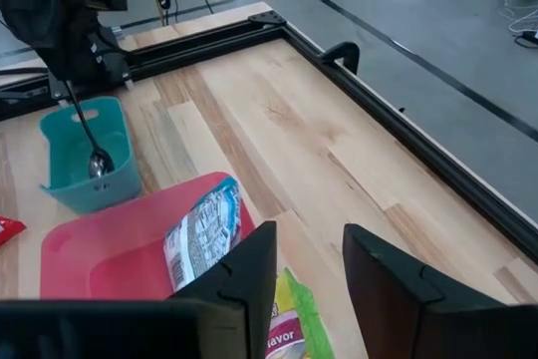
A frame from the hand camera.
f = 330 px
the metal spoon seen at (101, 163) forward distance from tips along the approach axis (millimetres): 297
lateral correction for the metal spoon seen at (101, 163) (millimetres; count right as positive): -240
